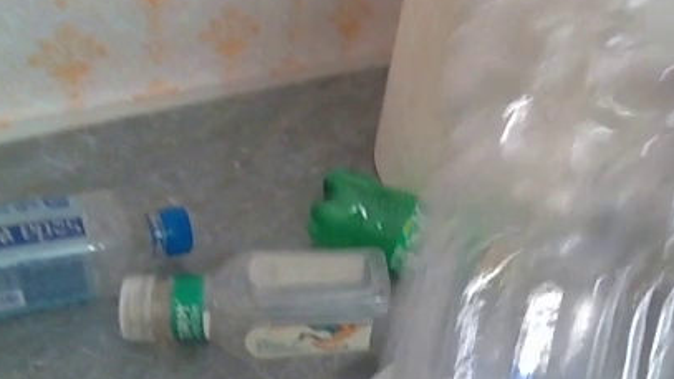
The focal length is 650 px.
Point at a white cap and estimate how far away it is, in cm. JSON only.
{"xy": [136, 288], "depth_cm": 39.0}
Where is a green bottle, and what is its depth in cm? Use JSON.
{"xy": [358, 214], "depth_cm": 47.2}
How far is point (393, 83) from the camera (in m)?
0.531
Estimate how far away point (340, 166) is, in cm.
57.9
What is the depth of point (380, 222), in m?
0.471
